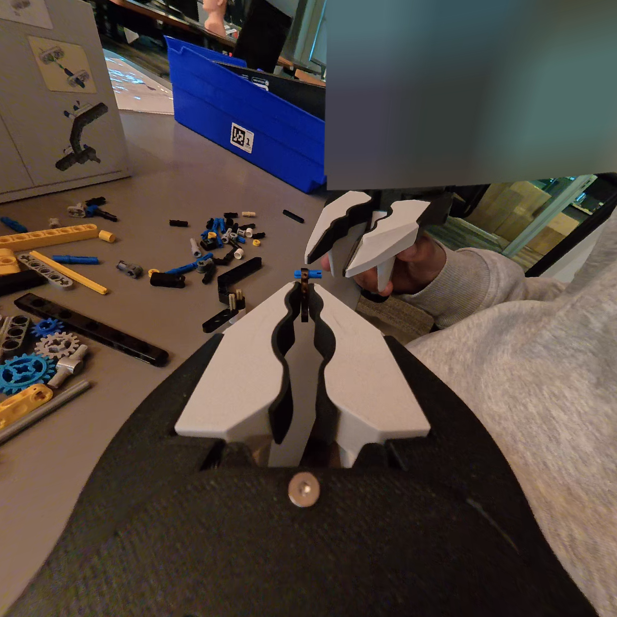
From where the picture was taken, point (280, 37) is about 2.012 m away.
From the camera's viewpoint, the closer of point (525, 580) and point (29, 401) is point (525, 580).
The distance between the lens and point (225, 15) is 2.217 m.
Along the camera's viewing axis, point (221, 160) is 0.408 m out.
